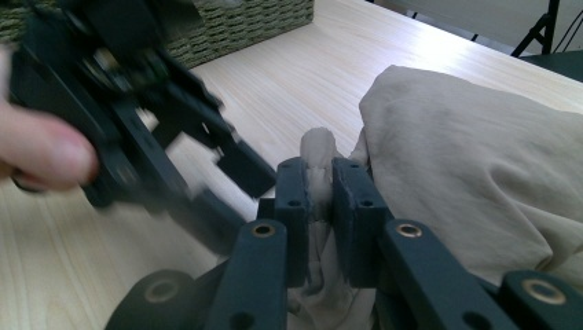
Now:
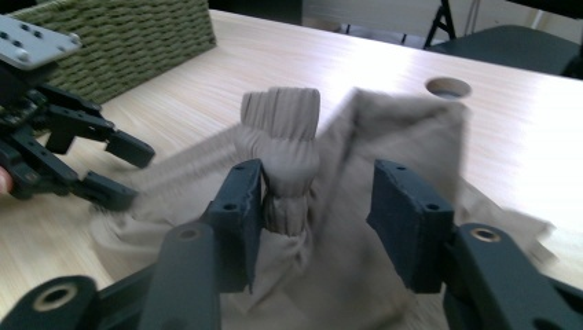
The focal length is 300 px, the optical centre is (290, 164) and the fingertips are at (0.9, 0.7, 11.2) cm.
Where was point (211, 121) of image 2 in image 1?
[313, 116]
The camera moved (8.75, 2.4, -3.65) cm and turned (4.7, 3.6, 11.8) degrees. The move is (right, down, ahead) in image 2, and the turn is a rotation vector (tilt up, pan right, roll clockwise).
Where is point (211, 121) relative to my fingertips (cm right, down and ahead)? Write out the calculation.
In image 1: (313, 116)
Lens distortion: small
Without the rotation = (313, 116) rotated by (-4.7, -3.6, -11.8) degrees = (286, 139)
Shift in x = 286 − 211 = 75 px
Pixels from centre = 286 − 290 = -4 px
Depth = (focal length × move right − pixels from centre × move ahead) ÷ shift = (300 × 8.75 − (-4) × (-3.65)) ÷ 75 = (2625 − 14.6) ÷ 75 = 2610.4 ÷ 75 = 34.8 cm
Right of the camera = (x − centre x) × depth ÷ focal length = (211 − 290) × 34.8 ÷ 300 = -9.2 cm
Down from the camera = (y − centre y) × depth ÷ focal length = (121 − 164) × 34.8 ÷ 300 = -5.0 cm
Offset = (right, down, depth) − fingertips = (-9.2, -5.0, 34.8) − (0.9, 0.7, 11.2) = (-10.1, -5.7, 23.6) cm
Would the fingertips close on that exact spot? no
